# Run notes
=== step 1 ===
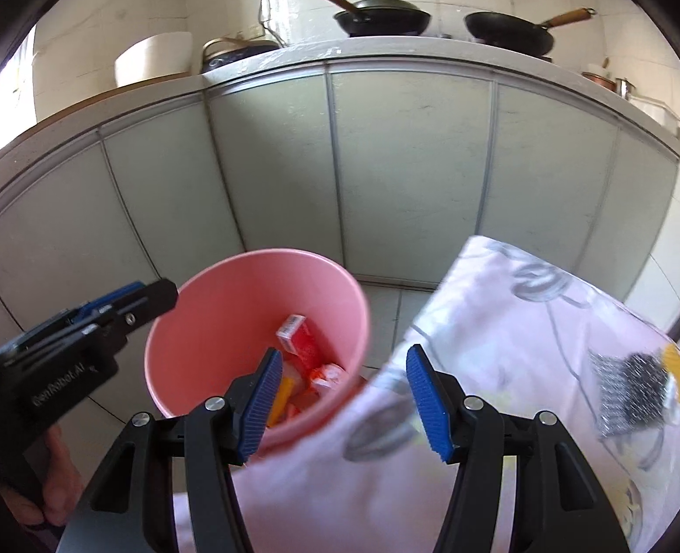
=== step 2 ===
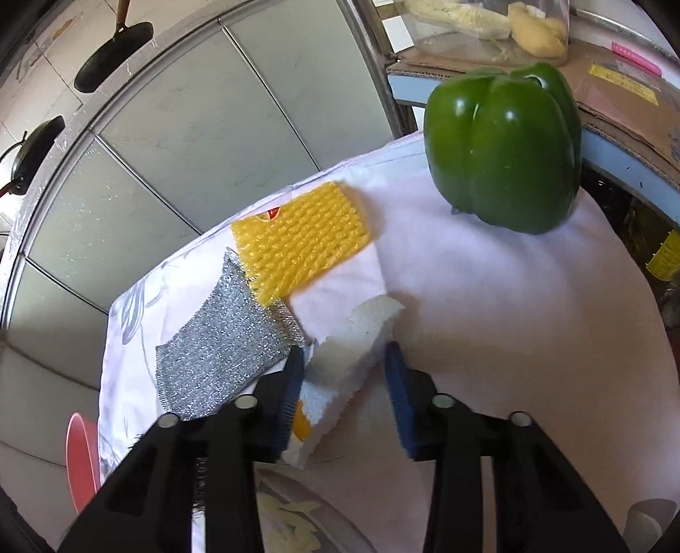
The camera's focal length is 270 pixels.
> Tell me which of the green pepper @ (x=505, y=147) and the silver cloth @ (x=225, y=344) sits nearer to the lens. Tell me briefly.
Should be the green pepper.
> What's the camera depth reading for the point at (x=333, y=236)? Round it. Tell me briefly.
About 16 centimeters from the camera.
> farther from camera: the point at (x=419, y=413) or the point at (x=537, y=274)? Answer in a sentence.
It would be the point at (x=537, y=274).
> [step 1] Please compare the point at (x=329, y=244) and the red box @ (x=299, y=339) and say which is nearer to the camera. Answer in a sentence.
Pretty sure it's the red box @ (x=299, y=339).
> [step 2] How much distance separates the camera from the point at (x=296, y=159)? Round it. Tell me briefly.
Maybe 75 centimeters.
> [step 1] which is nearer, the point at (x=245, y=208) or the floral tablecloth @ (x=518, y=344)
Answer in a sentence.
The floral tablecloth @ (x=518, y=344) is nearer the lens.
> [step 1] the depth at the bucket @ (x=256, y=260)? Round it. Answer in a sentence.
The bucket @ (x=256, y=260) sits about 32 centimeters away.
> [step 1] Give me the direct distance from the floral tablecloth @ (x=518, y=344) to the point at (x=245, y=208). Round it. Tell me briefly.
Looks like 86 centimeters.
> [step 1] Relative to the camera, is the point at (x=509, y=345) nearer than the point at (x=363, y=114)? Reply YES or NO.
YES
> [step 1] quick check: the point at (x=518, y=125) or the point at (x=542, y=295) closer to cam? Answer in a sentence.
The point at (x=542, y=295) is nearer the lens.
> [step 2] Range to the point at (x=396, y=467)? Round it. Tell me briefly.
About 10 centimeters from the camera.
